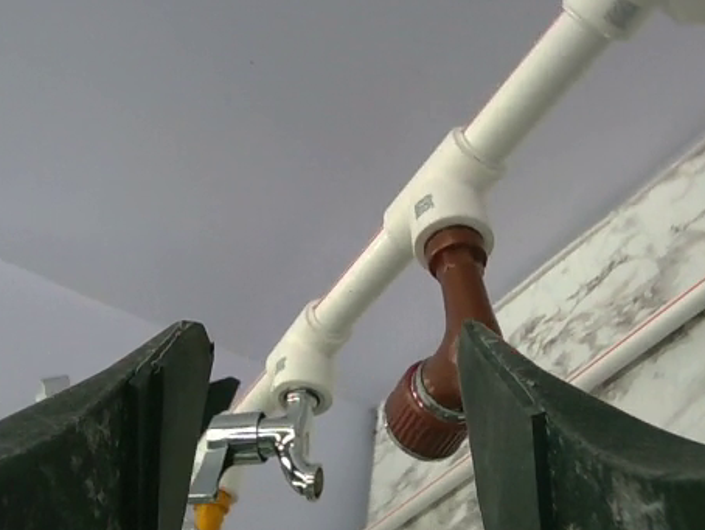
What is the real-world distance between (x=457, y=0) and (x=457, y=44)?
0.048 meters

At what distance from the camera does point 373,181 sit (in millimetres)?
809

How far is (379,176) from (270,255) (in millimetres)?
227

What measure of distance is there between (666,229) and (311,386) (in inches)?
20.68

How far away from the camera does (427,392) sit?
0.799 ft

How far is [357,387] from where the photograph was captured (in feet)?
3.848

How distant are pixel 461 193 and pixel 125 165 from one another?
26.08 inches

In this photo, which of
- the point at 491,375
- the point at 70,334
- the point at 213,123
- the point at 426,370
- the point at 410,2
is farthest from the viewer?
the point at 70,334

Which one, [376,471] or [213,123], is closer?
[213,123]

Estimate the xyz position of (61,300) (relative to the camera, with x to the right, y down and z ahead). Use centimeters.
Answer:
(-48.2, 5.9, 100.5)

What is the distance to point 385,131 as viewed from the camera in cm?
75.1

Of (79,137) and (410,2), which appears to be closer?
(410,2)

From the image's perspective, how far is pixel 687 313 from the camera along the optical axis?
23.81 inches

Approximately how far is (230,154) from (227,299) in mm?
297

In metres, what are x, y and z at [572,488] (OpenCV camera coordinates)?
(0.026, 0.027, 0.072)

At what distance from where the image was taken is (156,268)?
96.8cm

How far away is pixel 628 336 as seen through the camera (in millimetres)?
646

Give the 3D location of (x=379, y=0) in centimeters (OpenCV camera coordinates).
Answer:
(2.9, -27.9, 63.9)

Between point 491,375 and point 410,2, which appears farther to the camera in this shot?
point 410,2

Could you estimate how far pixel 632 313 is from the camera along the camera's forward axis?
2.244 ft

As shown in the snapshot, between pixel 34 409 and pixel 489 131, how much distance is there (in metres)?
0.225

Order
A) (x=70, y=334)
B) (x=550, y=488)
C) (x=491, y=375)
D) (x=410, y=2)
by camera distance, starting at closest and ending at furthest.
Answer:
(x=550, y=488), (x=491, y=375), (x=410, y=2), (x=70, y=334)

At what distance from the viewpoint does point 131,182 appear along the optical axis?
84.3 centimetres
